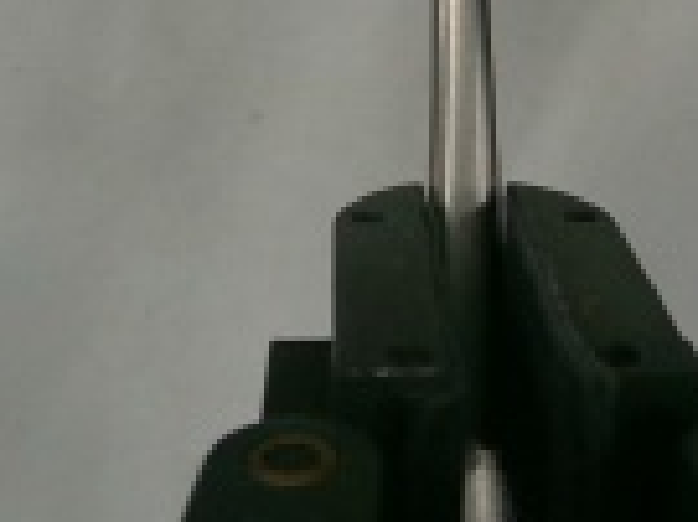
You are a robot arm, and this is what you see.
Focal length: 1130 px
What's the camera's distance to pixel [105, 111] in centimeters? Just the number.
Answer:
18.0
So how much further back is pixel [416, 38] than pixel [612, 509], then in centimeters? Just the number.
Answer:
11.3
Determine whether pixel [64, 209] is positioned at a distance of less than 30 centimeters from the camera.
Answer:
Yep.
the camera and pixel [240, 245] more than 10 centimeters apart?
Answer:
Yep.
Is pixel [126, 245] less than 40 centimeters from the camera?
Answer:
Yep.
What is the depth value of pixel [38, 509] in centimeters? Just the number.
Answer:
17.6
